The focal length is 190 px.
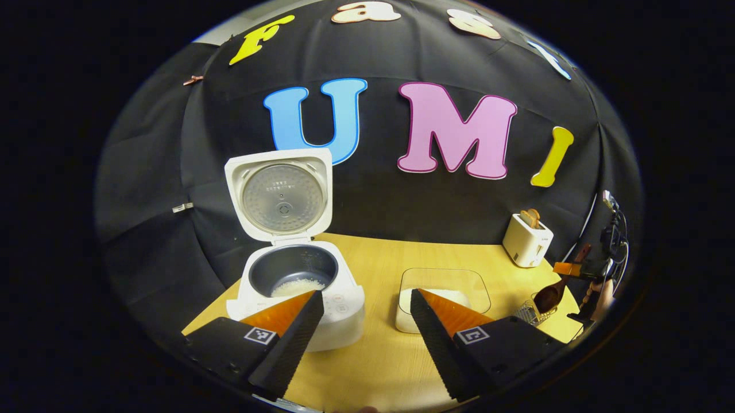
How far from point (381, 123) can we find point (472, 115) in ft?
0.85

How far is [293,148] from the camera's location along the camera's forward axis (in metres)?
0.51

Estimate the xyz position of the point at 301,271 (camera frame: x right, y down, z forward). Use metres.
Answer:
(-0.180, 0.187, 0.463)

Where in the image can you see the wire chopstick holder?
(533, 312)

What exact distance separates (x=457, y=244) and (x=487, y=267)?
174 millimetres

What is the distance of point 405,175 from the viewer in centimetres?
52.7

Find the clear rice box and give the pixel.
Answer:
[457,284]

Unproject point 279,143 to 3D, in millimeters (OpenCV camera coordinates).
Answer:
(-279, -251, 508)

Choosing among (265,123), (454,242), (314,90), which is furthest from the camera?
(454,242)

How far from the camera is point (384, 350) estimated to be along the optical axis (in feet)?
0.93

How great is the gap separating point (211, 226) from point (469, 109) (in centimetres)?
107.3

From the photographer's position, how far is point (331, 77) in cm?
37.4

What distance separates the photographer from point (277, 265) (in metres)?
0.41

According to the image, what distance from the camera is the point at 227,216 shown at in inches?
25.92

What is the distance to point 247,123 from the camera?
470mm

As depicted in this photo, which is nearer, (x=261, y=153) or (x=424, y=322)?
(x=424, y=322)

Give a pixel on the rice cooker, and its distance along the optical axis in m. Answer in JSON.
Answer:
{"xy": [296, 281], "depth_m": 0.438}

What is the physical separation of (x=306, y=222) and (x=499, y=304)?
0.61 meters

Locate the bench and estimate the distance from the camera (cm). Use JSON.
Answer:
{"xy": [379, 264], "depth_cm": 59.5}

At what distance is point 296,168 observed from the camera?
361mm

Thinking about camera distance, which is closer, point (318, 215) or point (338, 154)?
point (318, 215)
